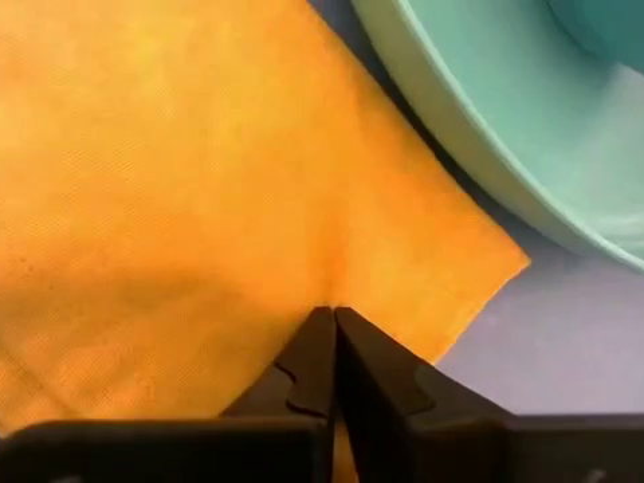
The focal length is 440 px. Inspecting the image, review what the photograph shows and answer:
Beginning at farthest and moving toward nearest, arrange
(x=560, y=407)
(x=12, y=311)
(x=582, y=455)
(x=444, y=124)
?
(x=560, y=407) → (x=444, y=124) → (x=12, y=311) → (x=582, y=455)

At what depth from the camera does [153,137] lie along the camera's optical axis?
0.09m

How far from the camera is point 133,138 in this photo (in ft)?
0.29

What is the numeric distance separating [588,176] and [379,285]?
0.307 ft

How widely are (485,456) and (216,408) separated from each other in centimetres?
6.9

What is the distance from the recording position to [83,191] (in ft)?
0.28

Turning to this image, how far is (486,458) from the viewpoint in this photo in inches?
1.57

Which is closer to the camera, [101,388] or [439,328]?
[101,388]

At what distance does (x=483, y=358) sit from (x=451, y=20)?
0.10m

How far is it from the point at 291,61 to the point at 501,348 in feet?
0.34

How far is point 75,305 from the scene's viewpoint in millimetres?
82

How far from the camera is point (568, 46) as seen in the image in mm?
159

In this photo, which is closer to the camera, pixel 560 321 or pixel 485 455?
pixel 485 455

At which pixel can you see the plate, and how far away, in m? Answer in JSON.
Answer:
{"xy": [486, 148], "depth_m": 0.109}

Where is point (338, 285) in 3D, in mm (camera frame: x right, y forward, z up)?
(4, 110, -11)

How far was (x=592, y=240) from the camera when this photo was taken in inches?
4.56

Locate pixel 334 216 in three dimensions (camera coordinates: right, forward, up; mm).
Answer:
(3, 111, 6)

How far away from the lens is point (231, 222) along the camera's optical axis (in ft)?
0.32
